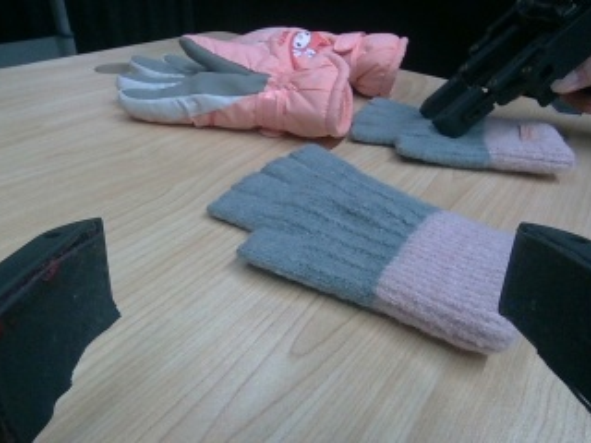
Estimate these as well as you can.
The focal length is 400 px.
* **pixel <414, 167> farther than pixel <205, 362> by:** 14.8 cm.
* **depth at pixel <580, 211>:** 26.1 cm.
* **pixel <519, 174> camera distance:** 29.9 cm.
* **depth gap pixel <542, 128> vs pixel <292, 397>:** 18.0 cm.
